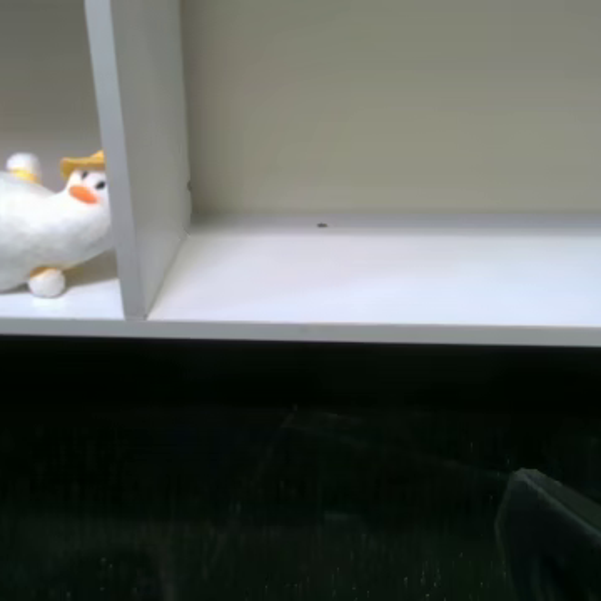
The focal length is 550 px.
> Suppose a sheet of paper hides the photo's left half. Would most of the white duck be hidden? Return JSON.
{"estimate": "yes"}
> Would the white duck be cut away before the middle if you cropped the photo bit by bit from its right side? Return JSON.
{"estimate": "no"}
